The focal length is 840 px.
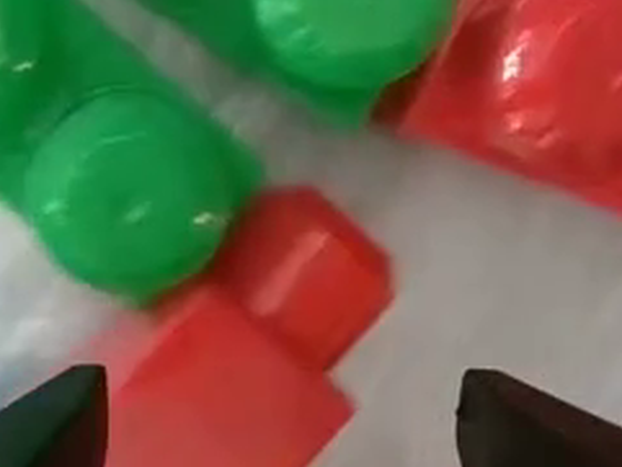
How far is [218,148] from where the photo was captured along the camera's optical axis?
0.114 metres

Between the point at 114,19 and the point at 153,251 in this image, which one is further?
the point at 114,19

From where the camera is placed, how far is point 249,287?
0.398ft

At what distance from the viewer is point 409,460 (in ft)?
0.546

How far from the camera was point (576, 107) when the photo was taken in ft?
0.384

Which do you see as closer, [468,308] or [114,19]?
[114,19]

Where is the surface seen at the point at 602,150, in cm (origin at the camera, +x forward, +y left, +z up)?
(12.1, -3.9, 1.1)

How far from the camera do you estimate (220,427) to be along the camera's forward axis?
121 millimetres

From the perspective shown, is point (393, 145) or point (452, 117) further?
point (393, 145)

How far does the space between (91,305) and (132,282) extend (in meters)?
0.040

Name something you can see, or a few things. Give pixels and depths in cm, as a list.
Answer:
- small red block (241, 370): 12.0 cm

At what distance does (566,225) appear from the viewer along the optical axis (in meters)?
0.163

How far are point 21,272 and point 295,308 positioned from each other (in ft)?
0.173

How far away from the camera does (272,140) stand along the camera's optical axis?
147 millimetres

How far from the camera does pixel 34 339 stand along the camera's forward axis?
0.145 meters

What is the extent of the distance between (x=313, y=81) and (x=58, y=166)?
0.115ft

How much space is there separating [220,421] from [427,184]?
0.060 meters

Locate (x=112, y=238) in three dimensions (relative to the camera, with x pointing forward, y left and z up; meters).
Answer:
(0.107, 0.026, -0.001)
